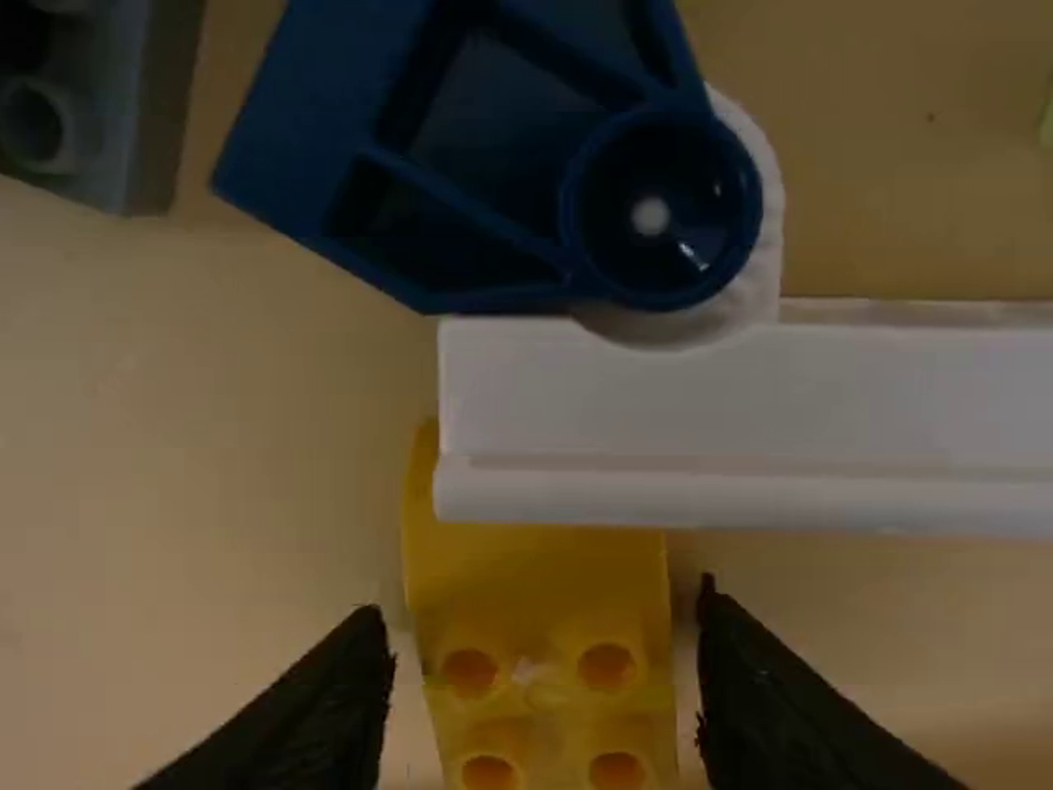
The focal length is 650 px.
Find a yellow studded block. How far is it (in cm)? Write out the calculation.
Location: (543, 632)
Endpoints: (409, 609), (671, 598)
Size in the image = √((671 − 409)² + (609 − 598)²) = 262 px
Real size ≈ 3.2 cm
Distance from the camera = focal length × real size / size in the image = 650 × 3.2 / 262 = 7.9 cm
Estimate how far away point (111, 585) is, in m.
0.106
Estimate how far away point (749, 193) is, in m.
0.048
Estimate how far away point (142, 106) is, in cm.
7.4
